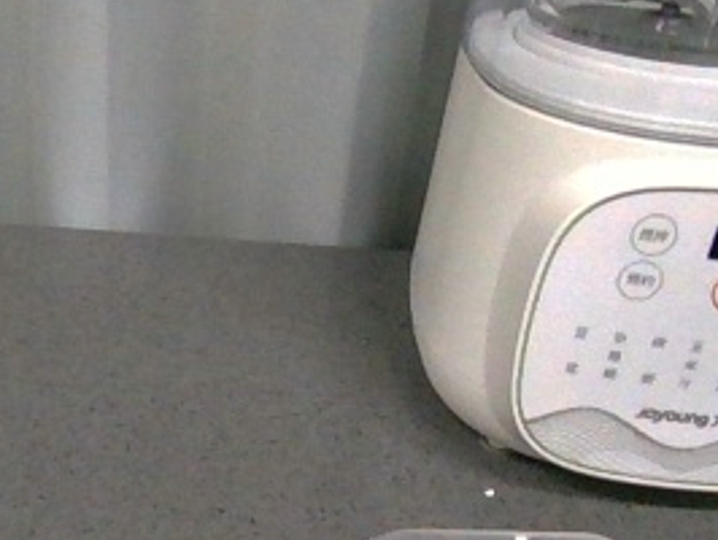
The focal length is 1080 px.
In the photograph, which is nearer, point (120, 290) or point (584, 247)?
point (584, 247)

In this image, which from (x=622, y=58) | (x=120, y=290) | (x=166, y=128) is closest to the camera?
(x=622, y=58)

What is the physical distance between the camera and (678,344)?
451mm

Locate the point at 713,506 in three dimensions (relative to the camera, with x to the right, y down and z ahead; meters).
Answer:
(0.160, 0.108, 0.510)

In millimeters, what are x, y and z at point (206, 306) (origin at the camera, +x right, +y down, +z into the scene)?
(-90, 21, 630)

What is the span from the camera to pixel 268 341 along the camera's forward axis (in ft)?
1.964

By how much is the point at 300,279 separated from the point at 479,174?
223 millimetres

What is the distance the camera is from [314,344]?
0.602 meters

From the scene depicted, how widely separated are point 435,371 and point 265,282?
0.188 meters

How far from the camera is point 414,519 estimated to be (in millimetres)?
463

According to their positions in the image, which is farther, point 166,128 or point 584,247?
point 166,128

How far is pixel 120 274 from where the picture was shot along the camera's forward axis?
0.655 m

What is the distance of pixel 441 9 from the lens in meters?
0.679

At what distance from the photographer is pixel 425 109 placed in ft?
2.302

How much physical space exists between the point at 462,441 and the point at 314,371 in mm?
90

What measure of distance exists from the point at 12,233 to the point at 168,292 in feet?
0.427

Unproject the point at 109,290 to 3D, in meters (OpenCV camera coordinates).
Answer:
(-0.148, 0.011, 0.633)

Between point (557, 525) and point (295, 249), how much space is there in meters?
0.305

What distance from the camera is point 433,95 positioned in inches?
27.52

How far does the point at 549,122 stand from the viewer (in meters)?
0.442

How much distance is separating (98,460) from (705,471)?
261 mm

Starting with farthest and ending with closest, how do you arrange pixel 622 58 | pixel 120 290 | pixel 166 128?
pixel 166 128, pixel 120 290, pixel 622 58

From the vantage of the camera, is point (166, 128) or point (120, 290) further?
point (166, 128)
